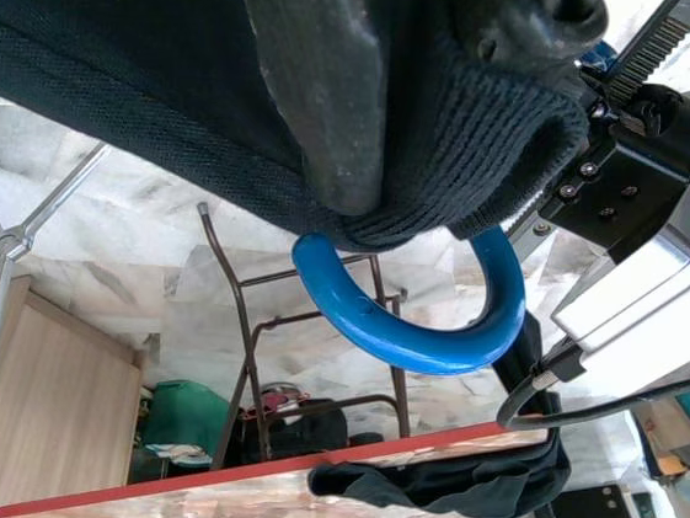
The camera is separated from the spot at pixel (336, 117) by 8.1cm.
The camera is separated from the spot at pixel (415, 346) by 9.4cm.
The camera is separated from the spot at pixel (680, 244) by 12.0cm.
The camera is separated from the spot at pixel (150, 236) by 126.3cm.
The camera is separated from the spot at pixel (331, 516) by 101.6cm.
